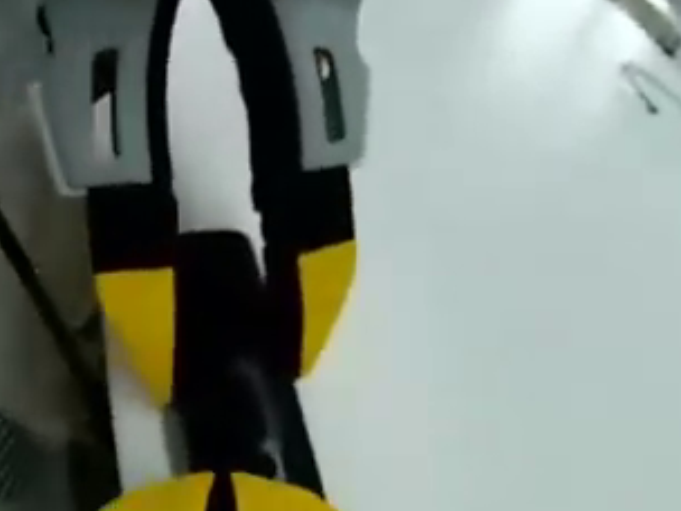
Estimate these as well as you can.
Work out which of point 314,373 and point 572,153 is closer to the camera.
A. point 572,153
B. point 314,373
B
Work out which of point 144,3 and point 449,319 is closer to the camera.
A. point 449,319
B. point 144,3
B
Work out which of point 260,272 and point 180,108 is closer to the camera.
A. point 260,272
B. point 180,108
A
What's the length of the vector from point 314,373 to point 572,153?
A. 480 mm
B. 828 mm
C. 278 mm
C
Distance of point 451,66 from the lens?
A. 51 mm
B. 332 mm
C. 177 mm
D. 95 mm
B
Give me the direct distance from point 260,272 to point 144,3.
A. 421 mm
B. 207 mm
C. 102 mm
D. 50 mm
C
